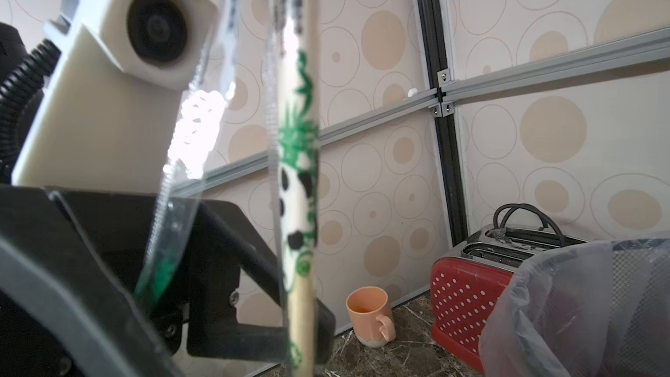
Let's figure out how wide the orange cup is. The orange cup is roughly 8.2 centimeters across.
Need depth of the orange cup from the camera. The orange cup is at a depth of 58.3 centimeters.
